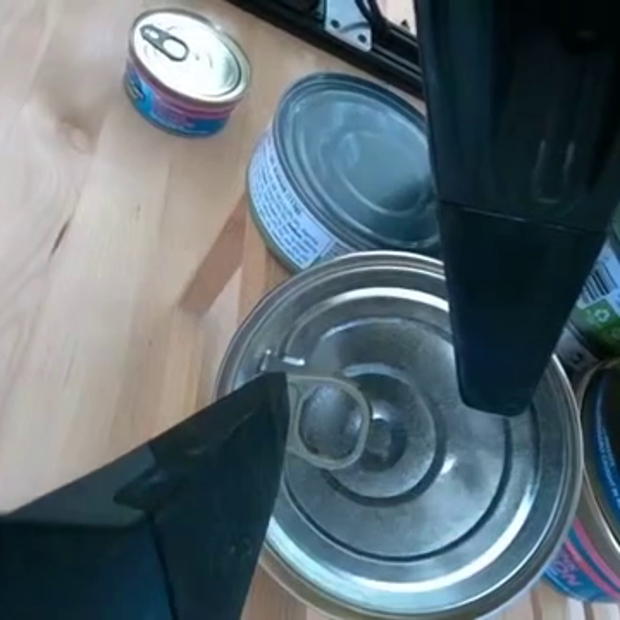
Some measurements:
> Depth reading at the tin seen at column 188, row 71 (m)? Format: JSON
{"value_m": 0.397}
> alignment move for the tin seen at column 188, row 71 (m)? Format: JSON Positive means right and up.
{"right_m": -0.149, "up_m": 0.075}
